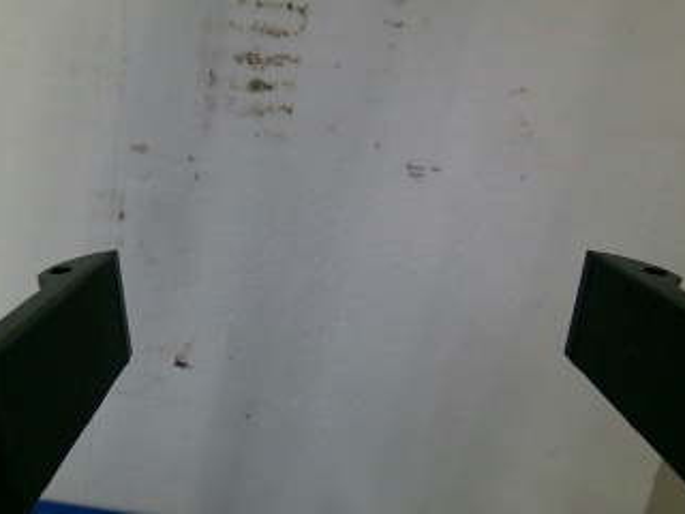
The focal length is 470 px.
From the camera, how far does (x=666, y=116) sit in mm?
229

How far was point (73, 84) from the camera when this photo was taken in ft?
0.644

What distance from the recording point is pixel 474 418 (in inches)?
9.57

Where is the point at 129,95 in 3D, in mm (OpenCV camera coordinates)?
(-95, -72, 200)

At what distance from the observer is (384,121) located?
214 millimetres

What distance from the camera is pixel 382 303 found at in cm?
22.8

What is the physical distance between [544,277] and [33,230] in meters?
0.245

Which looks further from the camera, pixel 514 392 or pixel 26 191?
pixel 514 392

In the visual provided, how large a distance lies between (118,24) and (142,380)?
6.46 inches

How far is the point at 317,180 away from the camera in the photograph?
215 mm

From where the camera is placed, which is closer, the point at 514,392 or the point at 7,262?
the point at 7,262

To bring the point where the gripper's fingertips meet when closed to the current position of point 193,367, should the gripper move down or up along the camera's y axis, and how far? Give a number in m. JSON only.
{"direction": "down", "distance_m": 0.047}

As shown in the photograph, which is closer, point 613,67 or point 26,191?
point 26,191

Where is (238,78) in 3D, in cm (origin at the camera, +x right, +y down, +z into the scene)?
(-4.7, -8.0, 20.4)

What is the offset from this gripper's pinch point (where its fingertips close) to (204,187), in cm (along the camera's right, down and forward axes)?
(-6.4, -3.9, 9.6)

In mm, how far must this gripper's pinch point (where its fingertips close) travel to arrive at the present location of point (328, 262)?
108

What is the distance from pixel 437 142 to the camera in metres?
0.219

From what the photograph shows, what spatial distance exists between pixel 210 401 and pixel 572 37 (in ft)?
0.791

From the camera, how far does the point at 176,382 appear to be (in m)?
0.223

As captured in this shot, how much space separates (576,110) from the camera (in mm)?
224

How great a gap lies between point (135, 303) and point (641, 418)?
0.651 ft

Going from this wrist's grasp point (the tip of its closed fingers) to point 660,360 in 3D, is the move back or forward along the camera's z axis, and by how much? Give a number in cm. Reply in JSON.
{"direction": "back", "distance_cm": 3.3}

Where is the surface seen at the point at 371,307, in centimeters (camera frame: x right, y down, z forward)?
(1.4, 2.4, 22.8)

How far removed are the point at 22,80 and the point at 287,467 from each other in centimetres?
22.2

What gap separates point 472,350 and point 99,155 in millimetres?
200
